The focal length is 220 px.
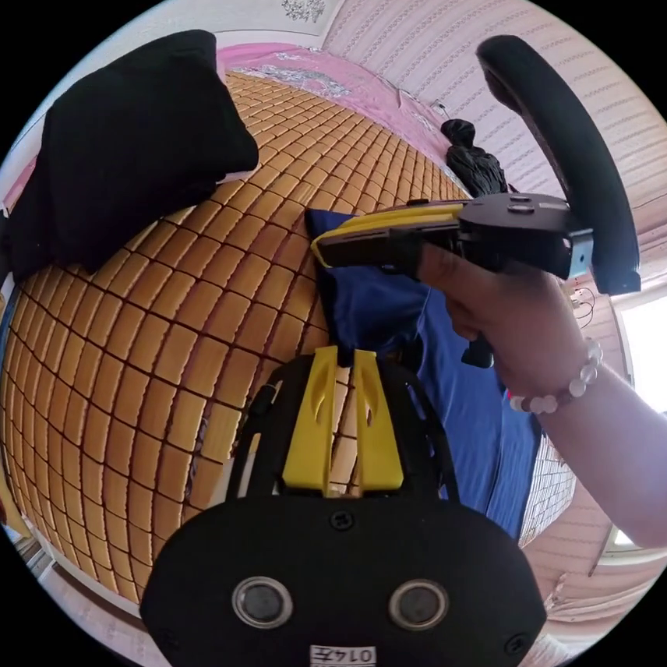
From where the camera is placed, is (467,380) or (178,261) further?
(467,380)

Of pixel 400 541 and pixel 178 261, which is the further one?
pixel 178 261

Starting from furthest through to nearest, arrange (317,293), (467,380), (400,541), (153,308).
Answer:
(467,380), (317,293), (153,308), (400,541)

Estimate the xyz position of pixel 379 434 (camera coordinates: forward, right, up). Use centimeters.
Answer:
(7.2, 1.6, -3.6)

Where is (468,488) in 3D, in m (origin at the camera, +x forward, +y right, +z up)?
(0.191, 0.161, -0.186)

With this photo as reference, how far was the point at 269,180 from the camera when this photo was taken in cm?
19.6

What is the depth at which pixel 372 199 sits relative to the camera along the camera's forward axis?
0.248 metres

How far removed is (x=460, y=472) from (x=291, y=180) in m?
0.376

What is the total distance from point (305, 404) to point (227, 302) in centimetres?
10.7

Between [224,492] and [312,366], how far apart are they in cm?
6.6

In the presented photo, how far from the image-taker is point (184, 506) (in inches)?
3.90

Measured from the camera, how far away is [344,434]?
15.7 centimetres

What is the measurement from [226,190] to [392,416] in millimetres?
234

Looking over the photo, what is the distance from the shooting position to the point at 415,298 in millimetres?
208

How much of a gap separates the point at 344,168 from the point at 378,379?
283 mm

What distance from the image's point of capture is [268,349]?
0.154 meters

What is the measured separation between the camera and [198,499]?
4.13 inches

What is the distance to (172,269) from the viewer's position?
0.140 meters

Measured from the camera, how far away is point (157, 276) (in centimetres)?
13.4

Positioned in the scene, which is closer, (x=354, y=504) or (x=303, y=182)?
(x=354, y=504)

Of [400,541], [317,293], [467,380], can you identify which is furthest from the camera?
[467,380]

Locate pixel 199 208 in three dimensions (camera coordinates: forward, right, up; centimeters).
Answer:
(16.1, -12.2, 11.3)

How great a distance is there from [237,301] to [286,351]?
52 mm
